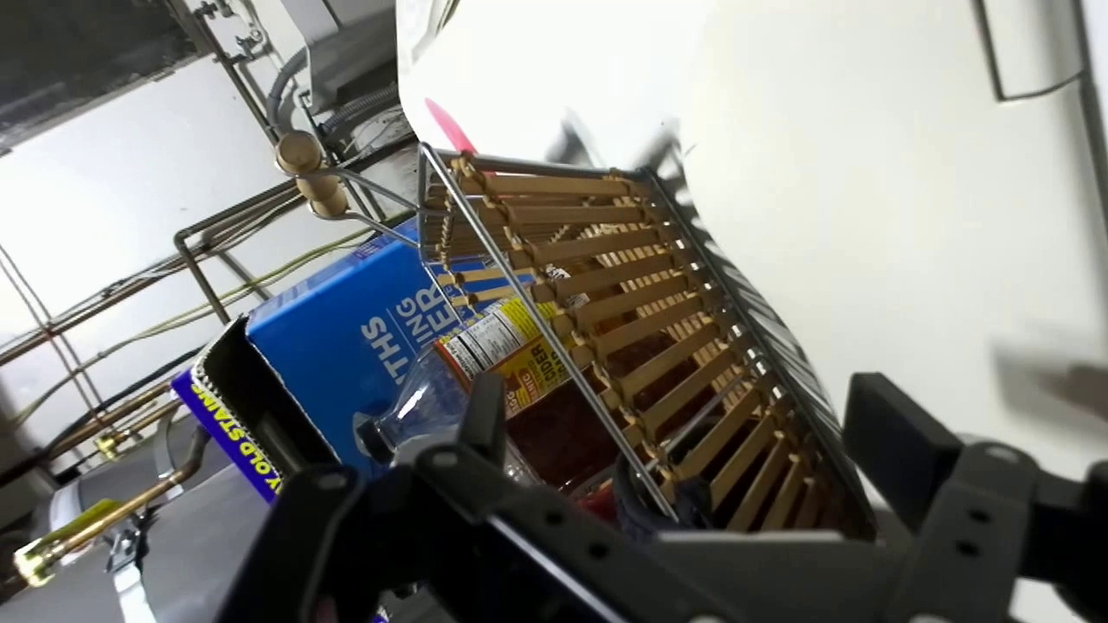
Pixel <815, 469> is 16 mm above the table.
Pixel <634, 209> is 24 mm above the table.
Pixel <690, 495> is 98 mm above the table.
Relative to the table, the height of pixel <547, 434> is 113 mm.
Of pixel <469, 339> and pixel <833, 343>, pixel <833, 343> is lower.
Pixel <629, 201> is 23 mm above the table.
